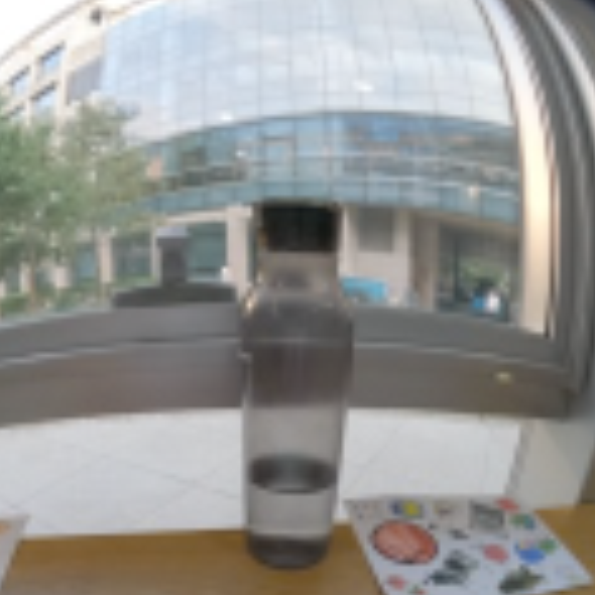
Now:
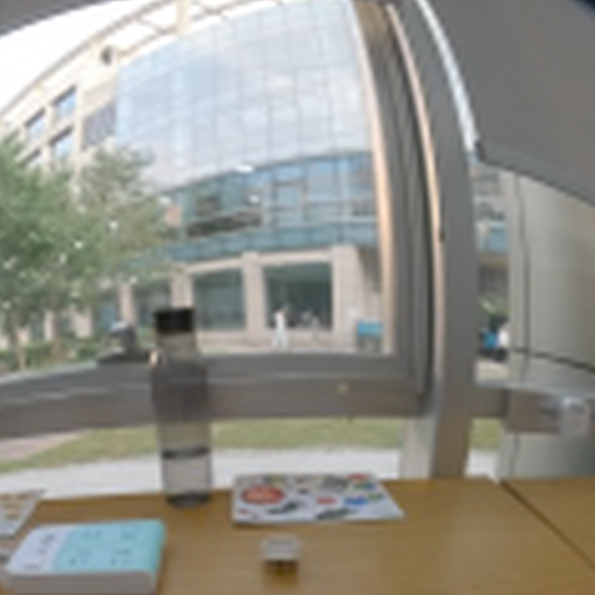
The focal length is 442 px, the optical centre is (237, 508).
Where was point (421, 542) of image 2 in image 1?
out of view
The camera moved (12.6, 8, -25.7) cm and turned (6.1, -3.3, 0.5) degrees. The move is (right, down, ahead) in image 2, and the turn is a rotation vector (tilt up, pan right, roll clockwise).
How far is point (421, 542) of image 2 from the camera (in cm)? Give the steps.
Same point in image 1: out of view, so can't triangulate
Depth ≈ 46.3 cm
